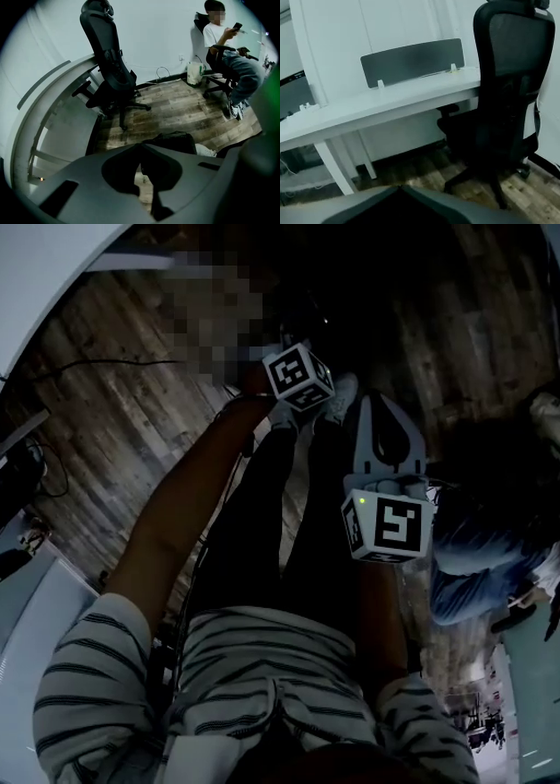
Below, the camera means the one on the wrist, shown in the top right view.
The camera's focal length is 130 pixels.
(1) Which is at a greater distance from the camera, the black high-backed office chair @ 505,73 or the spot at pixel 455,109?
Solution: That's the spot at pixel 455,109.
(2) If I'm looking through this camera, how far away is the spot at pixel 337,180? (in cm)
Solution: It's 48.7 centimeters away.
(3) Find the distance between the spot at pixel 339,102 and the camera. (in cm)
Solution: 78.7 centimeters or so.
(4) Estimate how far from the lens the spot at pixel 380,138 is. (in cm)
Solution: It's about 119.8 centimeters away.
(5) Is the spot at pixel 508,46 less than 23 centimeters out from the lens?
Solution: No.
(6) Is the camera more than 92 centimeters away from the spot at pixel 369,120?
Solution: No.
